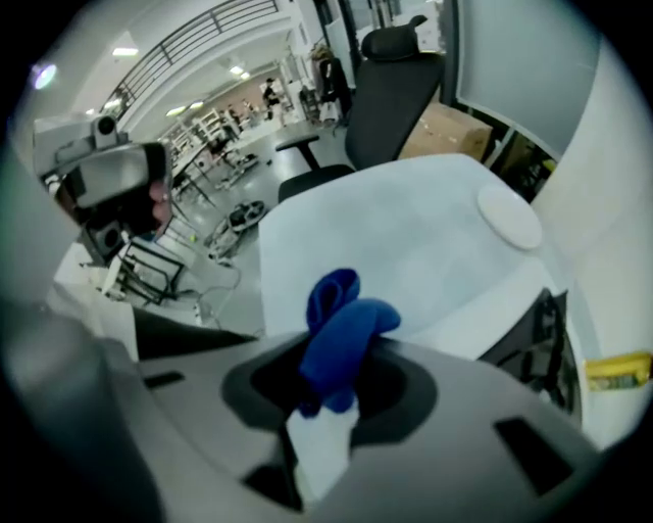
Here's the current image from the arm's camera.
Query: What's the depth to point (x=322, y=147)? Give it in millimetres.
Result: 2066 millimetres.
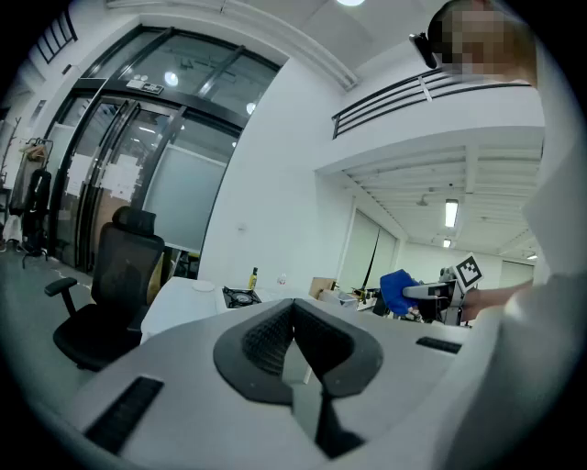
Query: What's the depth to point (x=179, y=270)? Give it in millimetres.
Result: 2108 millimetres.
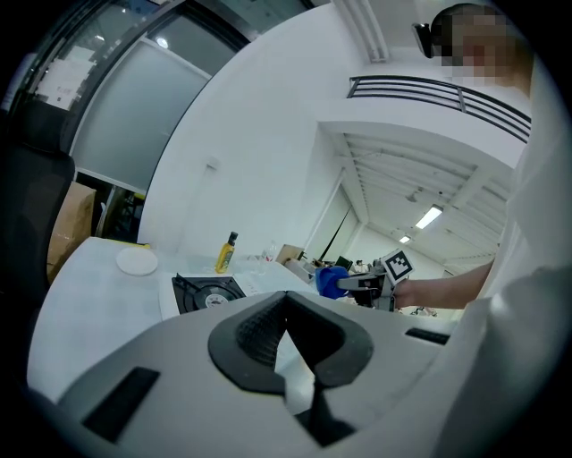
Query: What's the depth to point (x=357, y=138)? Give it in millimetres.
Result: 1694 millimetres.
